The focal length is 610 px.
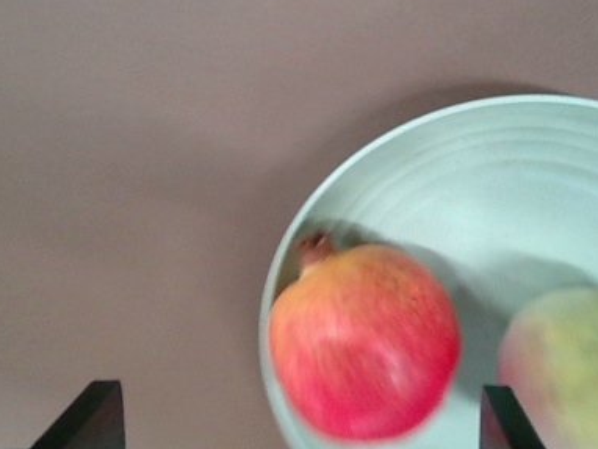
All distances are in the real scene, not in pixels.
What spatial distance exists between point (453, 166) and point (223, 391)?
170 millimetres

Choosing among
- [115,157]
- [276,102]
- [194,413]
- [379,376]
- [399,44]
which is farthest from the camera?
[194,413]

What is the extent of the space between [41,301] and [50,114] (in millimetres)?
101

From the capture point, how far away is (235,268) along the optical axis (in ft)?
1.00

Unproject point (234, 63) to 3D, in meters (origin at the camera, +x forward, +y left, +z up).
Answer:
(0.274, 0.029, 0.073)

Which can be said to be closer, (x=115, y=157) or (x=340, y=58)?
(x=340, y=58)

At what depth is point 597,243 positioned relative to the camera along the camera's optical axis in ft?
0.84

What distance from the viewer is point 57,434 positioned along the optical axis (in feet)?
0.43

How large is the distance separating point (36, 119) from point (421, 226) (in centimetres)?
19.4

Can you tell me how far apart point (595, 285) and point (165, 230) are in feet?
0.67

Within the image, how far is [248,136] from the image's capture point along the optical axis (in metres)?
0.28

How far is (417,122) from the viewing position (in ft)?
0.78

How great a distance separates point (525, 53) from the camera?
24.4cm

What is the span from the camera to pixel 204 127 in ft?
0.94

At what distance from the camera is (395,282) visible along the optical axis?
0.24 metres

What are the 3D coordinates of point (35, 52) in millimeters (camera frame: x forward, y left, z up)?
(294, 126, 83)

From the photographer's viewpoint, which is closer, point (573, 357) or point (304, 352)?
point (573, 357)

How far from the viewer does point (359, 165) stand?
25.4cm

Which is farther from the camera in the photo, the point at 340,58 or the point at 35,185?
the point at 35,185

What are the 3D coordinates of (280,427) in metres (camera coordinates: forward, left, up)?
(0.327, 0.009, -0.106)

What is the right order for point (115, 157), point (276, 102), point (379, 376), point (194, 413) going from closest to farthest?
point (379, 376) < point (276, 102) < point (115, 157) < point (194, 413)

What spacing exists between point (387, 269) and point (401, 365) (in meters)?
0.04

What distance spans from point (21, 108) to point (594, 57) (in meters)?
0.27
